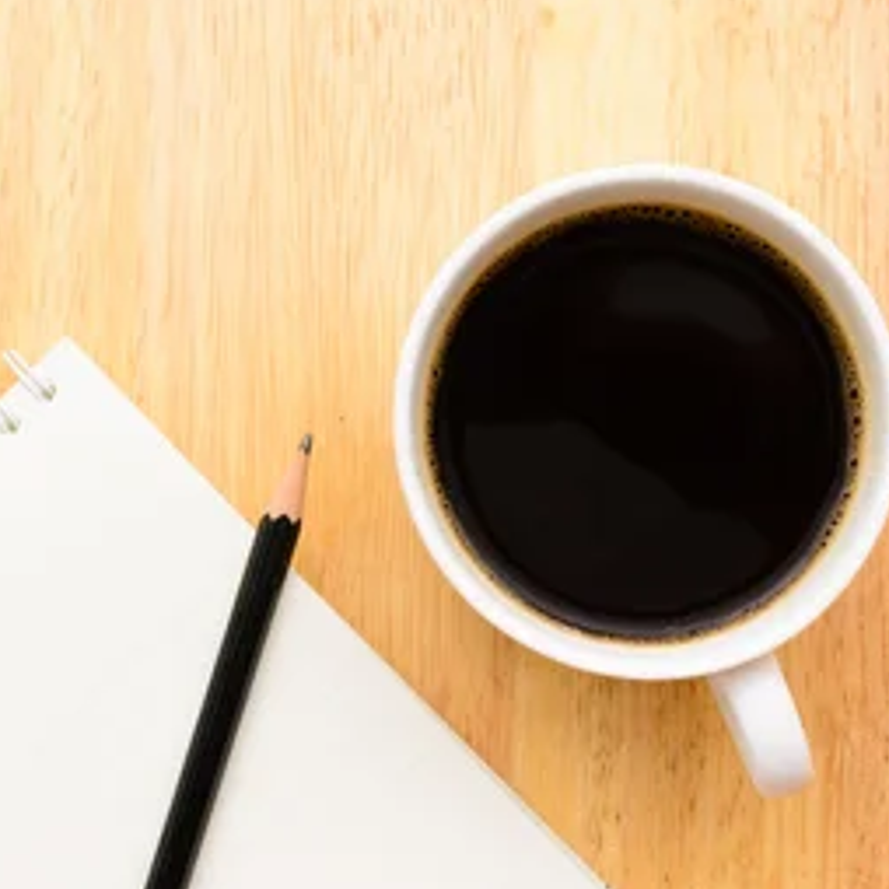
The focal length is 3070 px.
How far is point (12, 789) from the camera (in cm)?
51.5
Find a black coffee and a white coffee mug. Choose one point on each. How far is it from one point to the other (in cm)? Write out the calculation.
Black coffee: pixel (642, 421), depth ≈ 49.8 cm
White coffee mug: pixel (803, 593), depth ≈ 48.4 cm
Difference in the image plane ≈ 3.6 cm
Depth difference = 49.8 − 48.4 = 1.4 cm
Distance = √(difference in the image plane² + depth difference²) = √(3.6² + 1.4²) = 3.9 cm
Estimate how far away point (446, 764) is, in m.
0.516
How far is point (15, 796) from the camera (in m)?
0.515
